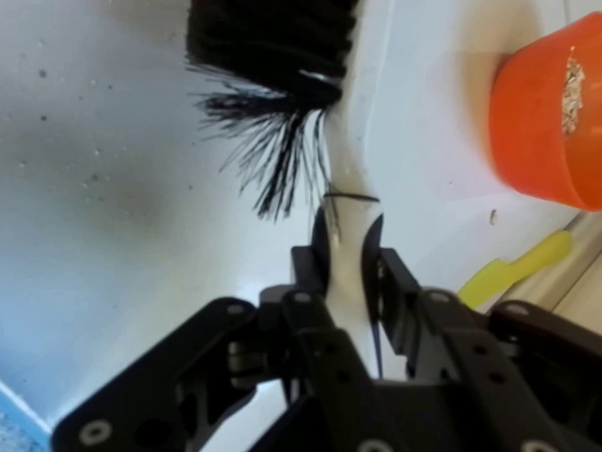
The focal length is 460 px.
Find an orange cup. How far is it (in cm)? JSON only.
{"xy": [531, 120], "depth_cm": 26.4}
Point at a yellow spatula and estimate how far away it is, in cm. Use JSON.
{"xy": [517, 266], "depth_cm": 34.1}
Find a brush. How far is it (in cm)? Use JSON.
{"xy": [269, 45], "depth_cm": 15.3}
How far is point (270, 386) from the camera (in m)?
0.217
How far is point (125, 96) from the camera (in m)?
0.167
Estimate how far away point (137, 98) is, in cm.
17.0
